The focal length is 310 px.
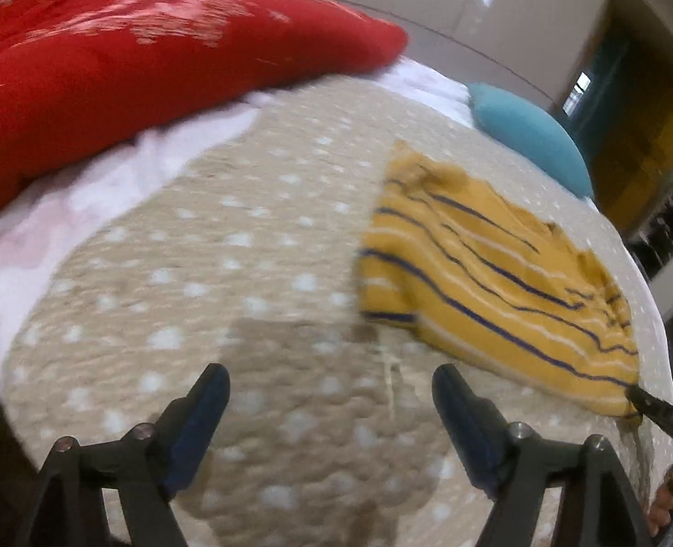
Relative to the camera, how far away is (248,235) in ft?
0.734

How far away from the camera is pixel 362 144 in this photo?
0.377 m

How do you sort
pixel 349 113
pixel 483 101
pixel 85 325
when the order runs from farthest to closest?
pixel 483 101, pixel 349 113, pixel 85 325

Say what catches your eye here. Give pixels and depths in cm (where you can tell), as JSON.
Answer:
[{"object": "red pillow", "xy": [109, 63]}, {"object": "dotted beige bedspread", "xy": [235, 258], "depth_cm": 20.5}, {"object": "yellow striped shirt", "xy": [485, 278], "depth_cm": 24.1}]

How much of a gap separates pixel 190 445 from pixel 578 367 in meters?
0.280

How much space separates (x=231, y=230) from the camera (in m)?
0.221

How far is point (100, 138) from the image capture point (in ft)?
0.713

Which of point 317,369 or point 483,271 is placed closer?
point 317,369

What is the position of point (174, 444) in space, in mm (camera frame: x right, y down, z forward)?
(-42, 44, 63)

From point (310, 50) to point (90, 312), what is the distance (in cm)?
49.5

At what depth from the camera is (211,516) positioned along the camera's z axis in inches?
4.14

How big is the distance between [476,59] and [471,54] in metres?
0.053

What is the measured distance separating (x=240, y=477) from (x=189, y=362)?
0.066m

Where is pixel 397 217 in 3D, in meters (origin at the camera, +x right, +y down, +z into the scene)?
(0.044, -0.041, 0.219)

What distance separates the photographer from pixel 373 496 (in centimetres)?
13.0

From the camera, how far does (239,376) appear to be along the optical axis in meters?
0.151

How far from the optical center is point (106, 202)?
0.697 ft

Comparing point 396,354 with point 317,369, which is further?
point 396,354
